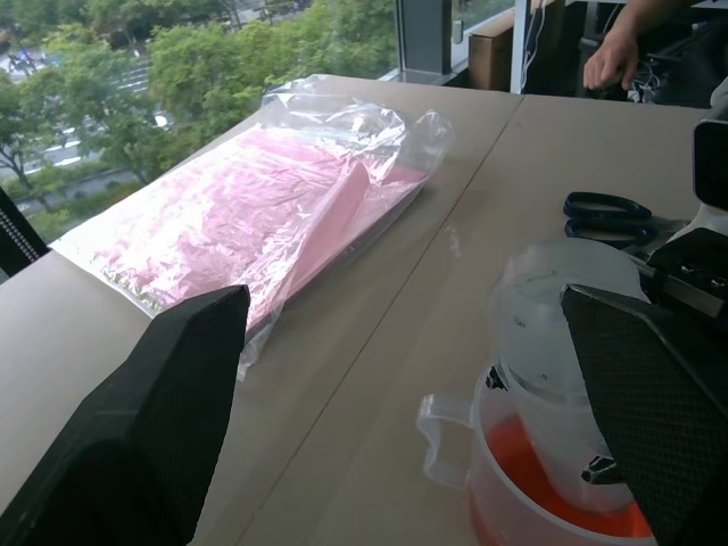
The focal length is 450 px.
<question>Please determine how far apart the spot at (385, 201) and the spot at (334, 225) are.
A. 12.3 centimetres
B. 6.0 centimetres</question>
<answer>B. 6.0 centimetres</answer>
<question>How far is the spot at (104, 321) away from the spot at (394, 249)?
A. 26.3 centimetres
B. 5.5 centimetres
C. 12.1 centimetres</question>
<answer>A. 26.3 centimetres</answer>
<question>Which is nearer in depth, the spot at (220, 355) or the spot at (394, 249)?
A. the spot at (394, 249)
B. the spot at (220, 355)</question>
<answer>B. the spot at (220, 355)</answer>
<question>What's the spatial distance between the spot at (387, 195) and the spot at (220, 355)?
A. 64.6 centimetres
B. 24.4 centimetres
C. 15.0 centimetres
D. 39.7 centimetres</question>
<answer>D. 39.7 centimetres</answer>
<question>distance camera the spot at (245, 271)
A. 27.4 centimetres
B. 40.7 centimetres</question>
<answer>B. 40.7 centimetres</answer>
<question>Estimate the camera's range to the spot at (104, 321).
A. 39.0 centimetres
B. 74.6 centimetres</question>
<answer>A. 39.0 centimetres</answer>
